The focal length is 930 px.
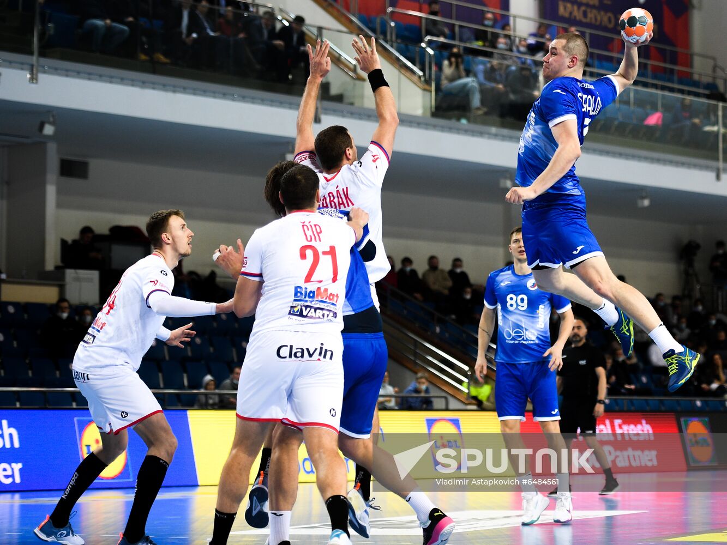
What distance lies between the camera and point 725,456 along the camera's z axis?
52.4 feet

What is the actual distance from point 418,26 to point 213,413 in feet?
34.8

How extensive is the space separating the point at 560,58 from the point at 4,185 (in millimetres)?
14679

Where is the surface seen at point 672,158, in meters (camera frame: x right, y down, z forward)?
(6.33, -2.34, 19.14)

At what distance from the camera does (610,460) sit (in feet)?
46.2

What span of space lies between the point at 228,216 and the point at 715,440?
35.8 feet

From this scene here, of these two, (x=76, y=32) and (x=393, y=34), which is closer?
(x=76, y=32)

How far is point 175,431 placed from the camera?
1113 cm

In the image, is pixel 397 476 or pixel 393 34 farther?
pixel 393 34

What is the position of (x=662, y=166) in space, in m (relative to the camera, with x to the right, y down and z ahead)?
(6.23, -2.21, 19.42)

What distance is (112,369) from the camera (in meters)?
5.74

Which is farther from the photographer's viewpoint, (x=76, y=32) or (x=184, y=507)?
(x=76, y=32)

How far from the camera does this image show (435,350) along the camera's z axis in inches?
657

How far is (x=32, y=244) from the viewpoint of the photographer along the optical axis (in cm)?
1781

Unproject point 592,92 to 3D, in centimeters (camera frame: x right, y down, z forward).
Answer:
(152, -120, 621)

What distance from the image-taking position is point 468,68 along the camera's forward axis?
16578mm

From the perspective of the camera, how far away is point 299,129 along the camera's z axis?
19.1 feet

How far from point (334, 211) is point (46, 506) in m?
5.08

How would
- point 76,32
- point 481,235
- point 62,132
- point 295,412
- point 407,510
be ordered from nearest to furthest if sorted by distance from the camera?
point 295,412 < point 407,510 < point 76,32 < point 62,132 < point 481,235

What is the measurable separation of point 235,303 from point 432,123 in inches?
499

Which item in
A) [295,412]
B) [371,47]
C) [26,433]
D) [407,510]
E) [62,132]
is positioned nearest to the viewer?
[295,412]

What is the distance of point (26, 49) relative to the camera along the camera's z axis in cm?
1320

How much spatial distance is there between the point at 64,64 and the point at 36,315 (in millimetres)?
3956
